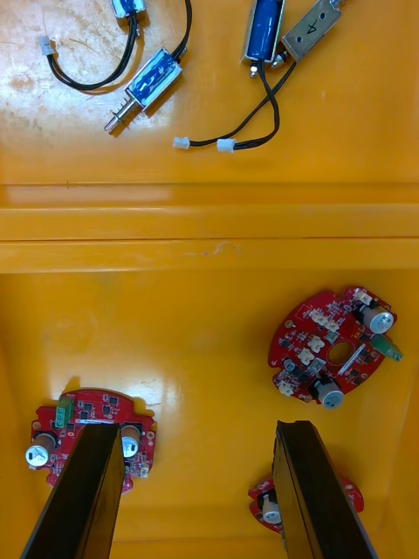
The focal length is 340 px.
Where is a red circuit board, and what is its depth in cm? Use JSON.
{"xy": [298, 328], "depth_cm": 22.3}
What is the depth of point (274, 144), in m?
0.202
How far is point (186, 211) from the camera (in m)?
0.150
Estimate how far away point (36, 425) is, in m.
0.253
